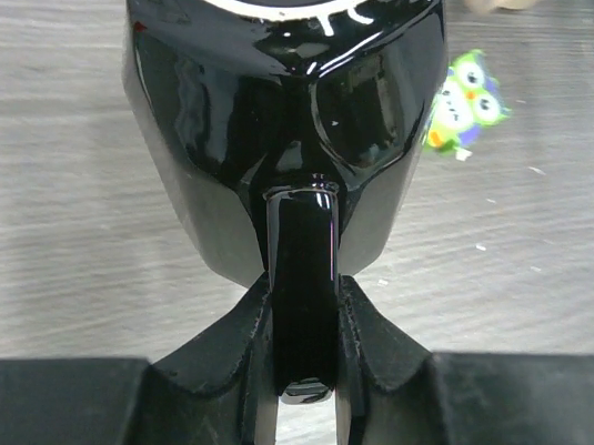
Pixel [473, 120] is how far from the camera?
(A) 300 mm
(B) 195 mm
A

Need to know the nearer one: pixel [450, 204] or pixel [30, 309].
(A) pixel [30, 309]
(B) pixel [450, 204]
A

Estimate the distance between the camera and pixel [332, 63].
(A) 23 mm
(B) 82 mm
(C) 44 mm
(D) 13 mm
B

Guess how far pixel [434, 159] is from the lens.
(A) 651 mm
(B) 309 mm
B

Say the depth of pixel [70, 341].
(A) 145 mm
(B) 365 mm
(C) 230 mm
C

How far is it from pixel [434, 159] over to pixel [473, 120]?
(A) 20 mm
(B) 7 mm
(C) 12 mm
(D) 34 mm
D

